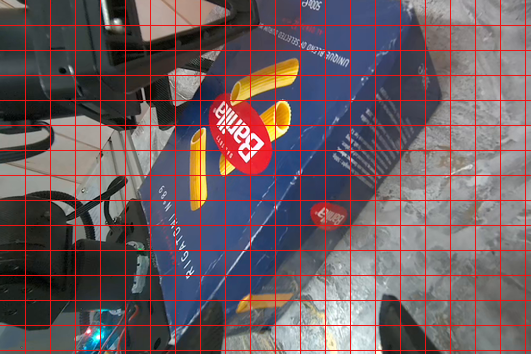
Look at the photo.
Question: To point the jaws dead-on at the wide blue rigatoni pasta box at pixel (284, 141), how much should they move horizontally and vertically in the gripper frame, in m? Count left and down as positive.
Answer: [0.004, -0.034]

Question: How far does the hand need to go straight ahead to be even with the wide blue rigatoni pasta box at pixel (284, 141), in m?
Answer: 0.064

